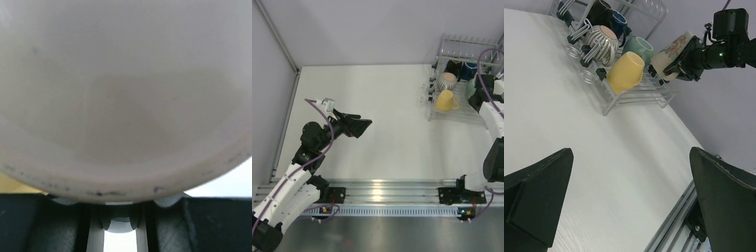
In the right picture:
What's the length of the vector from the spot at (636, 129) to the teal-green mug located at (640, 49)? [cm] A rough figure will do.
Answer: 27 centimeters.
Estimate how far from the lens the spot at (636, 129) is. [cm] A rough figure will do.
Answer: 61 centimeters.
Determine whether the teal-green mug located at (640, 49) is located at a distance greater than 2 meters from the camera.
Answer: No.
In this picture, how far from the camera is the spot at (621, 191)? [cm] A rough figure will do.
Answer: 46 centimeters.
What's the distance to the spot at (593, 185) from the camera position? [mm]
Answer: 423 millimeters.
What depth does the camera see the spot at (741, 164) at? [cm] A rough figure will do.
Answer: 79 centimeters.
